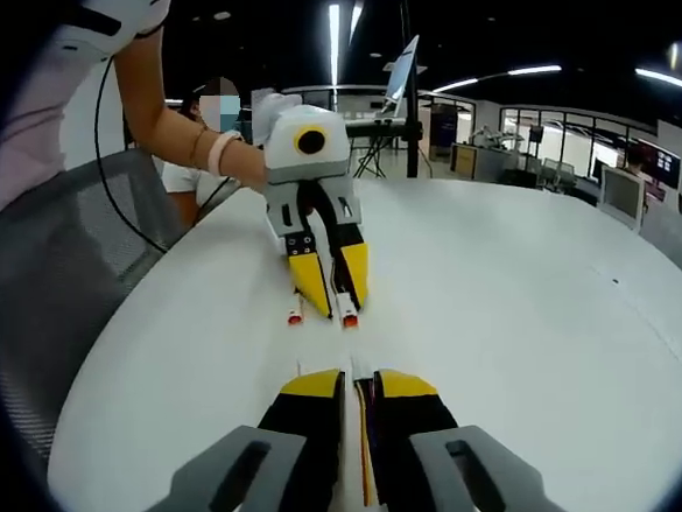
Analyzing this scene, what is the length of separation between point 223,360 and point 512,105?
26.011 feet

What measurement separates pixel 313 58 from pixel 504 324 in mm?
5878

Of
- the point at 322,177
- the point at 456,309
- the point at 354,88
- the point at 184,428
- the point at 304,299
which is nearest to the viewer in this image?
the point at 184,428

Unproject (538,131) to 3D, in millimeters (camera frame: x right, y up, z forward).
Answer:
(3697, 2445, 3098)

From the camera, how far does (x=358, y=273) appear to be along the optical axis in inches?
7.14

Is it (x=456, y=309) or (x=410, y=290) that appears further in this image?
(x=410, y=290)

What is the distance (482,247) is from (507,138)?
593.4 cm

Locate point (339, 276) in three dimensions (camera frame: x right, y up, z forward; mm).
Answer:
(-1, -16, 191)

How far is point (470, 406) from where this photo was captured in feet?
0.336

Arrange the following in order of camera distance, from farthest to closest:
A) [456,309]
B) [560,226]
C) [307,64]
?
1. [307,64]
2. [560,226]
3. [456,309]

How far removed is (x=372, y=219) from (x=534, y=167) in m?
5.826

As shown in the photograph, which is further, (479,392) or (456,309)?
(456,309)

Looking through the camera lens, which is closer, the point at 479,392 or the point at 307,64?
the point at 479,392

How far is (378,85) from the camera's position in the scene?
5.287 meters

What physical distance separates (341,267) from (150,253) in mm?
275

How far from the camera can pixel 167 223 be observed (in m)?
0.312

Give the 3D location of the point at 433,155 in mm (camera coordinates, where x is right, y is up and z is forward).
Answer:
(2295, 2560, 5553)

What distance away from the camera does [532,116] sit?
408.9 cm

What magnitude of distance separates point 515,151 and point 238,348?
6.202m

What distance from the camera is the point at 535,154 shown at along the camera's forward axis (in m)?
4.025

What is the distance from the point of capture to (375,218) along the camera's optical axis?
350 millimetres

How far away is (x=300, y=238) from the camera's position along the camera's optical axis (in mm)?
193

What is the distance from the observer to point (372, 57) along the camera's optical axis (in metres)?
4.044
